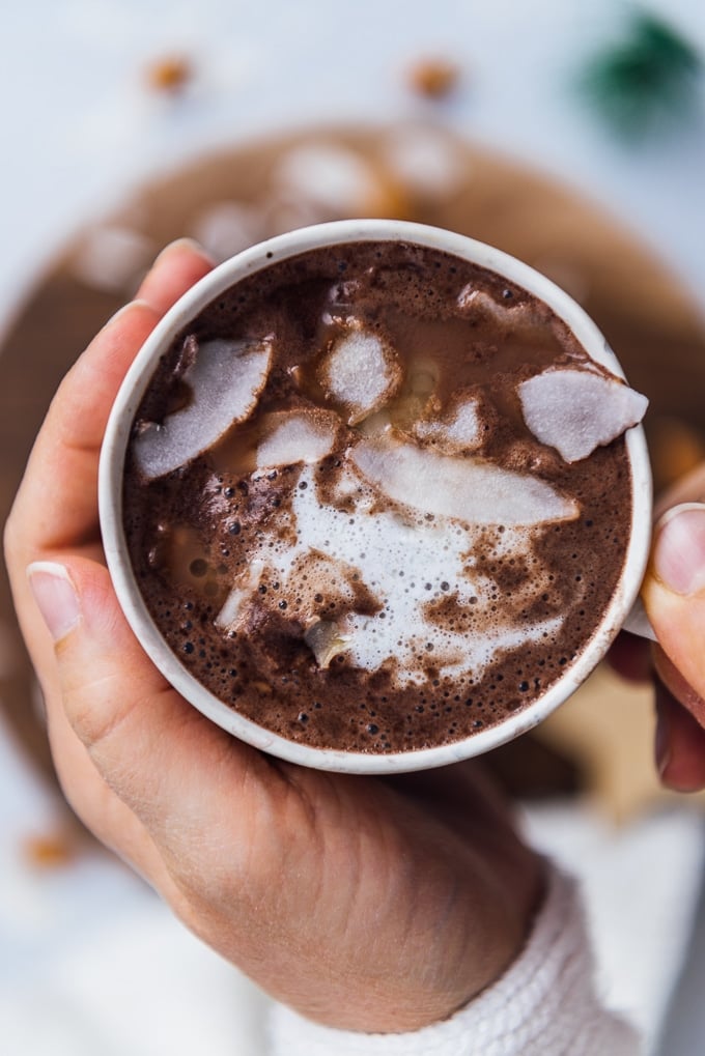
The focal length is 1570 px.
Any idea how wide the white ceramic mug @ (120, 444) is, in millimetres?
Roughly 87 millimetres
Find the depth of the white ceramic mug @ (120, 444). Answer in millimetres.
Roughly 249 millimetres
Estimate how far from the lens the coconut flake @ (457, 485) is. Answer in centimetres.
Roughly 25.2 centimetres
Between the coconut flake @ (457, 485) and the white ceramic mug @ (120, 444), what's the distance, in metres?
Roughly 0.054 metres
